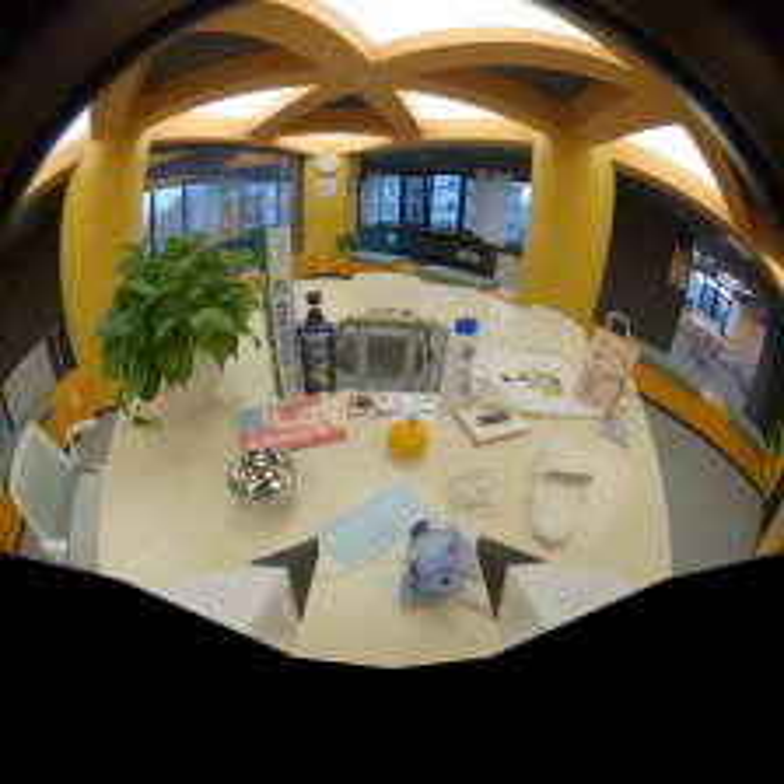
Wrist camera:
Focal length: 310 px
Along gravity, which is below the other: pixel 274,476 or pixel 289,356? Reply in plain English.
It's pixel 274,476.

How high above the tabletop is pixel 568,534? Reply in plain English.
It's 16 millimetres up.

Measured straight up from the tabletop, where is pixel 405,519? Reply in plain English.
It's 0 millimetres up.

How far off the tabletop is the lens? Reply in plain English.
The camera is at 403 millimetres.

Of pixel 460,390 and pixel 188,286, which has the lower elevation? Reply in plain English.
Pixel 460,390 is lower.

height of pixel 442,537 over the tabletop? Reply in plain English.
It's 68 millimetres up.

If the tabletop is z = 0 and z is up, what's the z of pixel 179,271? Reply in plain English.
It's 334 millimetres up.

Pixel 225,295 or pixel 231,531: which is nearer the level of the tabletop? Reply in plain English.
It's pixel 231,531.

